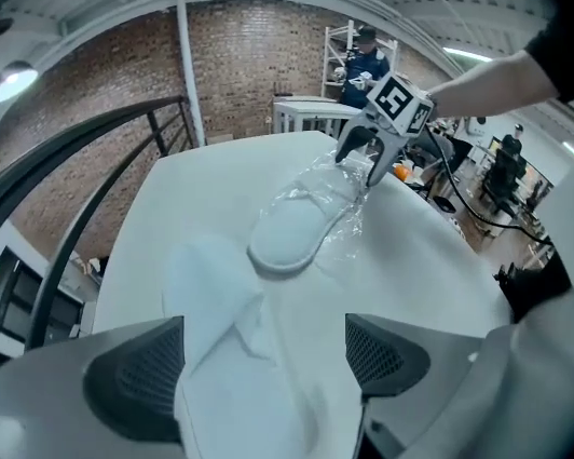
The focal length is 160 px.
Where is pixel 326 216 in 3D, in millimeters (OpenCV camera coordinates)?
(63, -21, 258)

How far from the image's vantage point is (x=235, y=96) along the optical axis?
2.031m

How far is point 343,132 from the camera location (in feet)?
1.036

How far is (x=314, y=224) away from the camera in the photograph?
0.245 m

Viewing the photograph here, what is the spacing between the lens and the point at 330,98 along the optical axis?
7.777 feet

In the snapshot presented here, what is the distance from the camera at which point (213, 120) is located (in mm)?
2152

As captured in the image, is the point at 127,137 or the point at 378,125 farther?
the point at 127,137

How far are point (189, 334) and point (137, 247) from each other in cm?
17.1

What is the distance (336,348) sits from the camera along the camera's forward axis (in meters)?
0.134

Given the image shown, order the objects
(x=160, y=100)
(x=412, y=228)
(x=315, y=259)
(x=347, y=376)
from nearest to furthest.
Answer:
(x=347, y=376)
(x=315, y=259)
(x=412, y=228)
(x=160, y=100)

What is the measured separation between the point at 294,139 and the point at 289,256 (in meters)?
0.459

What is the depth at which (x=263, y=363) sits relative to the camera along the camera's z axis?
0.119 meters

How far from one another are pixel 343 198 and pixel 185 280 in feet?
0.936

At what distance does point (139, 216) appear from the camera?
0.242 metres

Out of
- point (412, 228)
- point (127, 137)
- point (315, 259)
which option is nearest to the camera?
point (315, 259)

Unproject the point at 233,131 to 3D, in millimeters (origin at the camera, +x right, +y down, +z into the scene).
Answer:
(-846, -1644, 2394)

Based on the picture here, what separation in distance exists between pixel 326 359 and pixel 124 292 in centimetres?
25.3

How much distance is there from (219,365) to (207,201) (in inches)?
10.14

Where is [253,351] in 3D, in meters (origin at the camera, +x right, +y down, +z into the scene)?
(-0.029, 0.113, 0.126)

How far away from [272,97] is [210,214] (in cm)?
288.3

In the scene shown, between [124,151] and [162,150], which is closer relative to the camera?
[162,150]

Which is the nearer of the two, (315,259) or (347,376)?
(347,376)

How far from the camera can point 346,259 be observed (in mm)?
207
